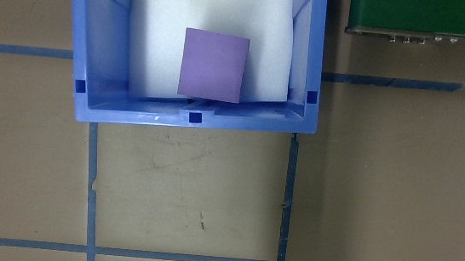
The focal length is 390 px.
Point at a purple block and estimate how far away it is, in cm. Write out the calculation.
Position in the image: (214, 56)
Endpoints: (208, 99), (218, 33)
Size in the image = sqrt((218 - 208)**2 + (99 - 33)**2) = 67 px
Real size ~ 6.0 cm
Distance = focal length * real size / size in the image = 390 * 6.0 / 67 = 34.9 cm
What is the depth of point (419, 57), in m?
0.45
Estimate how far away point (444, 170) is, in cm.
47.8
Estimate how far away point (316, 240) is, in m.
0.50
